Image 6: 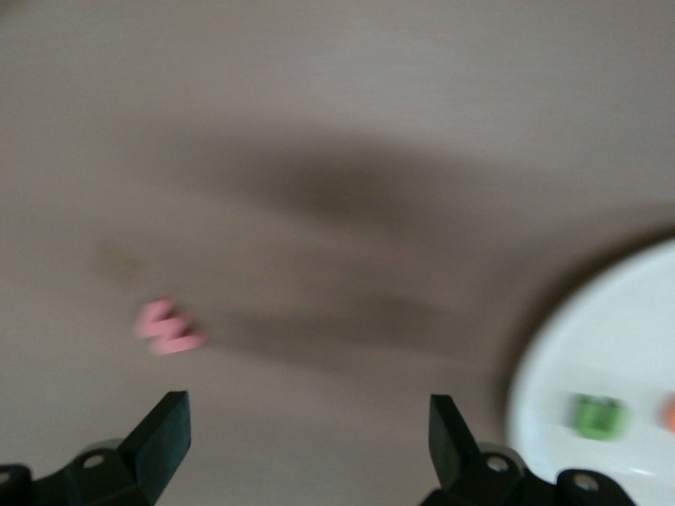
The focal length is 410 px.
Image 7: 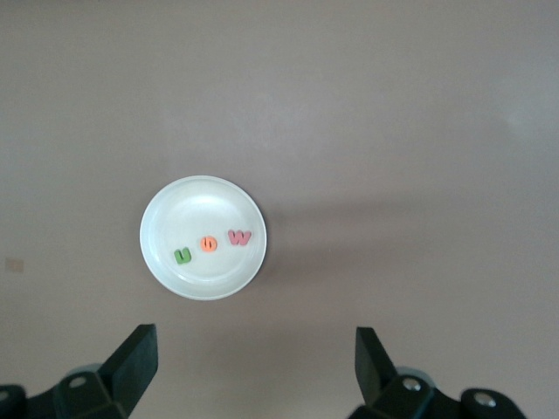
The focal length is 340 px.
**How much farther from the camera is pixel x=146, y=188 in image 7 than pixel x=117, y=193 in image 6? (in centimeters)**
32.2 cm

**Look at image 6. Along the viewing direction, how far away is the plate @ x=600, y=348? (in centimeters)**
21.4 cm

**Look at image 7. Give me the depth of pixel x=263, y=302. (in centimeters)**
57.0 cm

